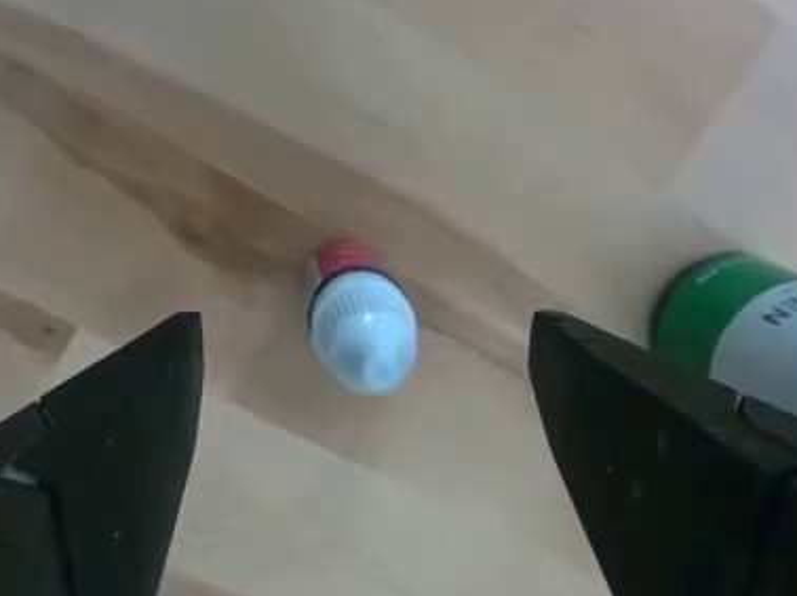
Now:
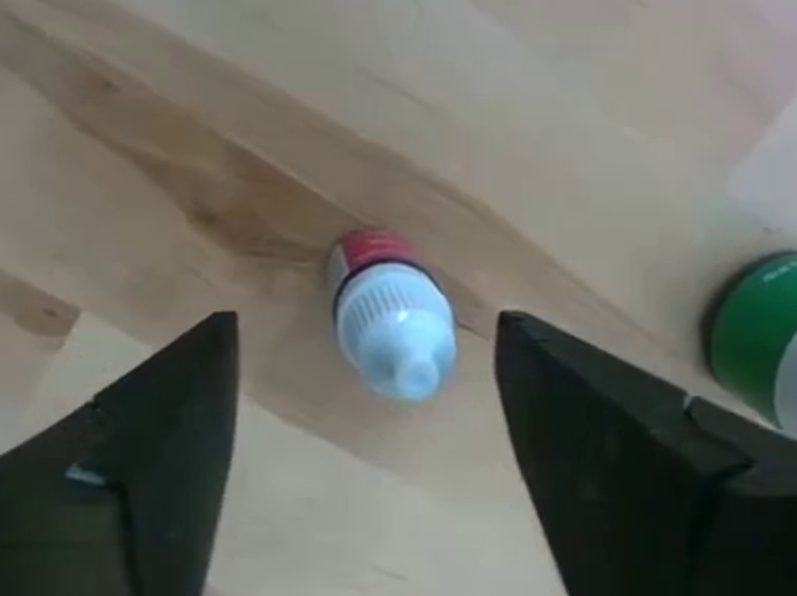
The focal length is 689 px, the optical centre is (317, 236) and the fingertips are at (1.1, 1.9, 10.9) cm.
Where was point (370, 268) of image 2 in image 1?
[340, 276]
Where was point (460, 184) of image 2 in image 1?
[423, 197]
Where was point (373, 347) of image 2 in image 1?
[343, 348]
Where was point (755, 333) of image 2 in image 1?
[692, 330]
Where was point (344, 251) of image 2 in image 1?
[317, 262]
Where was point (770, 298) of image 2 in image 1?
[704, 296]
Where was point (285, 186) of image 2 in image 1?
[262, 204]
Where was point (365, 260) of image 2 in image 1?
[336, 269]
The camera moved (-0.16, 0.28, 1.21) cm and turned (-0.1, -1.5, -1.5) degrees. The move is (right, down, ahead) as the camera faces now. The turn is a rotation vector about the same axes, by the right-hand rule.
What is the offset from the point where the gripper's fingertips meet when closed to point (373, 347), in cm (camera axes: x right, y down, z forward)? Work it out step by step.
Same point in image 1: (343, 348)
Lens distortion: small
With the camera's turn undone = (343, 348) rotated by (0.1, 1.5, 1.5) degrees = (358, 348)
Parallax in x = 358 − 373 = -15 px
Pixels from centre = 358 − 317 = 41 px
Depth = (focal length × move right − pixels from centre × move ahead) ÷ parallax = (689 × (-0.16) − 41 × 1.21) ÷ (-15) = (-110.24 − 49.61) ÷ (-15) = -159.85 ÷ (-15) = 10.7 cm
Right of the camera = (x − centre x) × depth ÷ focal length = (373 − 317) × 10.7 ÷ 689 = 0.9 cm
Down from the camera = (y − centre y) × depth ÷ focal length = (347 − 236) × 10.7 ÷ 689 = 1.7 cm
From the fingertips = (right, down, depth) − fingertips = (0.9, 1.7, 10.7) − (1.1, 1.9, 10.9) = (-0.2, -0.2, -0.2) cm
Between the fingers? yes
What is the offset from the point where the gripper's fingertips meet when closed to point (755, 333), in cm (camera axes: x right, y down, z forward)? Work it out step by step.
Same point in image 1: (692, 330)
Lens distortion: small
With the camera's turn undone = (692, 330) rotated by (0.1, 1.5, 1.5) degrees = (713, 340)
Parallax in x = 713 − 755 = -42 px
Pixels from centre = 713 − 317 = 396 px
Depth = (focal length × move right − pixels from centre × move ahead) ÷ parallax = (689 × (-0.16) − 396 × 1.21) ÷ (-42) = (-110.24 − 479.16) ÷ (-42) = -589.4 ÷ (-42) = 14.0 cm
Right of the camera = (x − centre x) × depth ÷ focal length = (755 − 317) × 14.0 ÷ 689 = 8.9 cm
Down from the camera = (y − centre y) × depth ÷ focal length = (333 − 236) × 14.0 ÷ 689 = 2.0 cm
From the fingertips = (right, down, depth) − fingertips = (8.9, 2.0, 14.0) − (1.1, 1.9, 10.9) = (7.8, 0.1, 3.1) cm
Between the fingers? no
